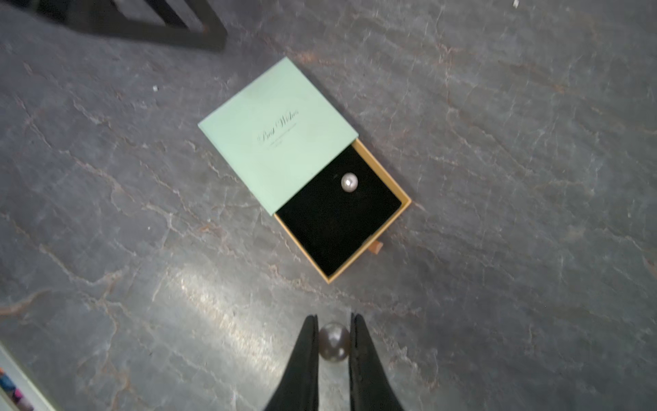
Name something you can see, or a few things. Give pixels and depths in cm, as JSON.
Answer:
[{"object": "box", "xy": [277, 136], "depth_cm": 18.2}, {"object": "gray desk", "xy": [498, 178], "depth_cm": 22.0}, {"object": "earring", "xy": [334, 342], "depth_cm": 8.9}]

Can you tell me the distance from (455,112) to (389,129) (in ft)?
0.233

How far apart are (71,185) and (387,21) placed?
34.0cm

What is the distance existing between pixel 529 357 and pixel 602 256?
0.113 metres

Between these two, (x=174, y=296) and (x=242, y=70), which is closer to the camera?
(x=174, y=296)

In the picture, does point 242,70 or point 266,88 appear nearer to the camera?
point 266,88

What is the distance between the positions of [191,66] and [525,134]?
341mm

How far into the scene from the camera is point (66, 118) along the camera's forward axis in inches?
8.51

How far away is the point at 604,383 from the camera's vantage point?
19.0 centimetres

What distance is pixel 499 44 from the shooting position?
0.250m

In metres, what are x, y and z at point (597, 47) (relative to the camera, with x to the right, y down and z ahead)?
(0.297, -0.158, 0.254)

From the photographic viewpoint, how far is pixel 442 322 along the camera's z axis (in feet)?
0.636

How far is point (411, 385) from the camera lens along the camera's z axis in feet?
0.603

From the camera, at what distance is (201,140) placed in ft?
0.711

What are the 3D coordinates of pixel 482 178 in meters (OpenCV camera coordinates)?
(0.146, -0.019, 0.220)

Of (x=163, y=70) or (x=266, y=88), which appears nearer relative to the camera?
(x=266, y=88)

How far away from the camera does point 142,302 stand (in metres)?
0.188

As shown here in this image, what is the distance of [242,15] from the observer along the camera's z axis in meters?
0.245
